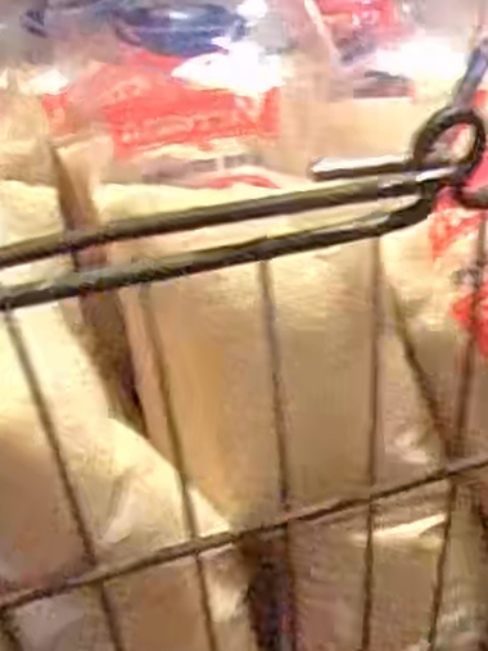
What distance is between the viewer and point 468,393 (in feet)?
0.888

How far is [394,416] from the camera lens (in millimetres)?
265

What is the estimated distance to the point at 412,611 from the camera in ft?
0.960

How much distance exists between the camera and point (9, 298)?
0.161 metres

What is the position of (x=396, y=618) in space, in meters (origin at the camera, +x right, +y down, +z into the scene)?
(0.043, 0.081, 0.291)

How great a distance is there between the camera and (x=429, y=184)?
176 mm

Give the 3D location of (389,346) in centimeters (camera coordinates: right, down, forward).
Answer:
(3.8, 0.5, 25.9)

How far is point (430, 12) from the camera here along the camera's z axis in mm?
366

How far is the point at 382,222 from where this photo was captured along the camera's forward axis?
0.591 ft

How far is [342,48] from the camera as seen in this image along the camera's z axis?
356 mm

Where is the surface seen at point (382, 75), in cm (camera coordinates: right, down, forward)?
(5.2, -9.4, 35.7)

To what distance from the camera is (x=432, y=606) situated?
294 millimetres
